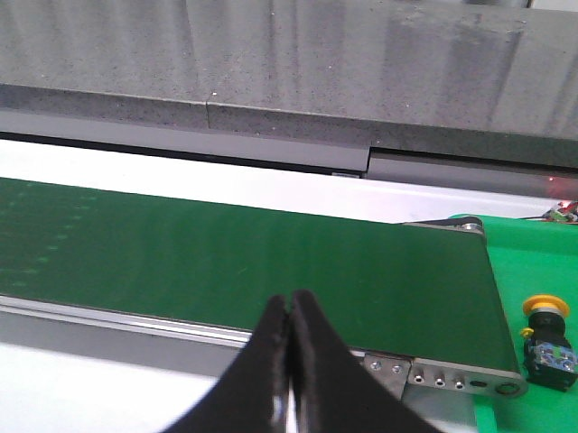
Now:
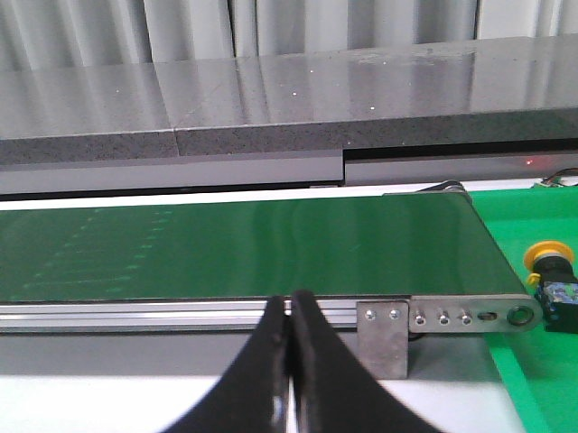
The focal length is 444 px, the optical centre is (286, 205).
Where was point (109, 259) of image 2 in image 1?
[144, 263]
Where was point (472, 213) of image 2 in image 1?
[485, 262]
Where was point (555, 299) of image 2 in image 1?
[542, 359]
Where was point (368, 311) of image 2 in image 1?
[374, 362]
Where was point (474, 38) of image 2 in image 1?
[527, 6]
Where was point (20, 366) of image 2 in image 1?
[58, 343]
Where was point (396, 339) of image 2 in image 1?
[394, 384]
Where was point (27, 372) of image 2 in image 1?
[65, 350]
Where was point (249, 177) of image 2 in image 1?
[274, 156]
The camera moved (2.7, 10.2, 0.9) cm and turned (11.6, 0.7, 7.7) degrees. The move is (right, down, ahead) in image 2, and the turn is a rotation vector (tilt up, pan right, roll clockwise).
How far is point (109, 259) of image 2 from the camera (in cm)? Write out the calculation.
Same point in image 1: (144, 263)
Lens distortion: small
Corrected for the turn = (144, 263) rotated by (-11.6, -0.7, -7.7) degrees = (146, 379)
Shift in y = 379 − 259 = 120 px
Pixels from centre = 379 − 205 = 174 px
Depth = (focal length × move down − pixels from centre × move ahead) ÷ shift = (444 × 10.2 − 174 × 0.9) ÷ 120 = (4528.8 − 156.6) ÷ 120 = 4372.2 ÷ 120 = 36.4 cm
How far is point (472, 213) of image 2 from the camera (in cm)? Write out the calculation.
Same point in image 1: (485, 262)
Lens distortion: small
Corrected for the turn = (485, 262) rotated by (-11.6, -0.7, -7.7) degrees = (499, 328)
Shift in y = 328 − 213 = 115 px
Pixels from centre = 328 − 205 = 123 px
Depth = (focal length × move down − pixels from centre × move ahead) ÷ shift = (444 × 10.2 − 123 × 0.9) ÷ 115 = (4528.8 − 110.7) ÷ 115 = 4418.1 ÷ 115 = 38.4 cm
